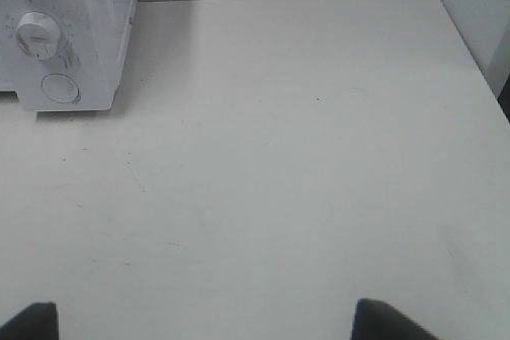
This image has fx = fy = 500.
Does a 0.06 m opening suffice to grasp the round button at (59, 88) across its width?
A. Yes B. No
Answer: A. Yes
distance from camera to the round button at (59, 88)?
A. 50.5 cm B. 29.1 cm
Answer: A. 50.5 cm
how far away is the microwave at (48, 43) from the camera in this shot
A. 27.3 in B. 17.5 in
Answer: B. 17.5 in
